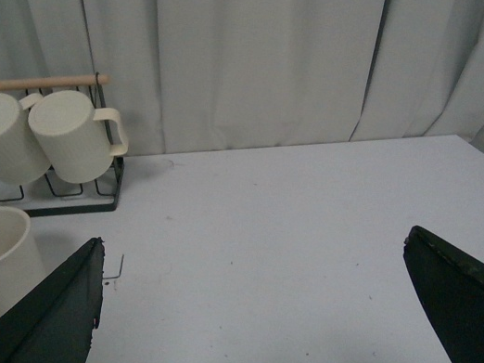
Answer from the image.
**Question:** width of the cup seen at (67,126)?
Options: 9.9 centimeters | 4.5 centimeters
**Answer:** 9.9 centimeters

